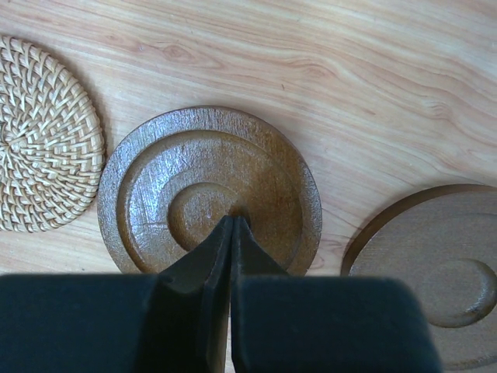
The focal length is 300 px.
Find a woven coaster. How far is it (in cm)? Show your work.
Pixel: (50, 131)
Edges: (52, 57), (52, 228)
Apparent size = 228 − 57 = 171 px
True size ≈ 8.5 cm
Depth = focal length × true size / apparent size = 300 × 8.5 / 171 = 14.9 cm
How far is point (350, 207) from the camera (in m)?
0.150
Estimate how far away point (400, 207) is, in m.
0.143
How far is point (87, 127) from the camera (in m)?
0.141
